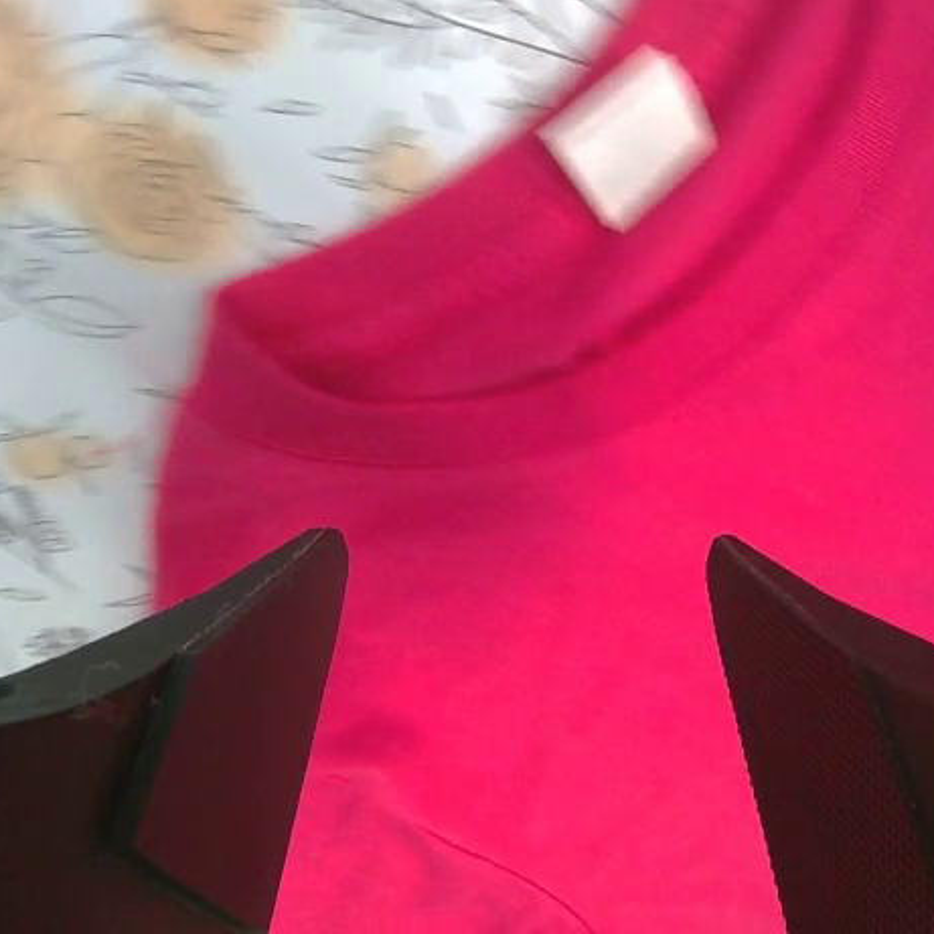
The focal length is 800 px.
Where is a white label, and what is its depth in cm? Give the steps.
Pixel: (635, 134)
Opposite edges: (576, 185), (696, 89)
Span in the image = √((696 - 576)² + (185 - 89)²) = 154 px
Physical span ≈ 3.2 cm
Distance = focal length × physical span / span in the image = 800 × 3.2 / 154 = 16.6 cm
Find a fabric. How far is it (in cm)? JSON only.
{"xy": [882, 355], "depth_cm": 19.1}
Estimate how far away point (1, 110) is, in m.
0.153
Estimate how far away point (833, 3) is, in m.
0.159
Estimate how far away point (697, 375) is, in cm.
18.8
